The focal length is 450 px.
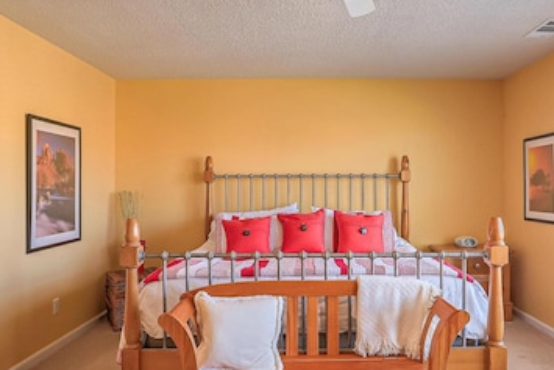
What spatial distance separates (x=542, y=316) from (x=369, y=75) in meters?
2.86

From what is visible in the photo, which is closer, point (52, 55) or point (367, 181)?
point (52, 55)

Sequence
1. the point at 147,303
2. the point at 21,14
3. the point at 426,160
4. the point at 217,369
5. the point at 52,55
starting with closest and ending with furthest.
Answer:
the point at 217,369, the point at 147,303, the point at 21,14, the point at 52,55, the point at 426,160

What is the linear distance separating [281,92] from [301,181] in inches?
38.7

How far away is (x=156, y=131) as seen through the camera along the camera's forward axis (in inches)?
196

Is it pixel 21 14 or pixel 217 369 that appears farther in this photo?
pixel 21 14

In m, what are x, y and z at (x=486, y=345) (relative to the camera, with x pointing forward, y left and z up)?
(2.47, -1.19, -0.91)

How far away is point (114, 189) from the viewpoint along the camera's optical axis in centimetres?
500

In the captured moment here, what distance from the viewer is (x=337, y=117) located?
4.85m

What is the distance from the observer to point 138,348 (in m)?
2.55

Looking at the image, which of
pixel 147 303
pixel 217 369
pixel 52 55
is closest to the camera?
pixel 217 369

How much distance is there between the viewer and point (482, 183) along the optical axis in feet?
15.7

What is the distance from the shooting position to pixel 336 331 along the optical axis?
2.37 m

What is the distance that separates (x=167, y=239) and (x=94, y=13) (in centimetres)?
253

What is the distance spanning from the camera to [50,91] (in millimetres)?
3826

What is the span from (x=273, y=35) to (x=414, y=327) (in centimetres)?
236

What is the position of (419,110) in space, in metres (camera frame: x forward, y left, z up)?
(4.81, -1.55, 0.81)

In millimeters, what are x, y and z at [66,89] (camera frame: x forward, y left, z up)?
(4059, 1806, 822)

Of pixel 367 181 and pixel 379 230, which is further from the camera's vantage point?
pixel 367 181

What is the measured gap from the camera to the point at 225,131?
4920 mm

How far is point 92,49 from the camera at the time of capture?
3933 mm

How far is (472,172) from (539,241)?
1035 mm

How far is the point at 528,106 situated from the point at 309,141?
2198mm
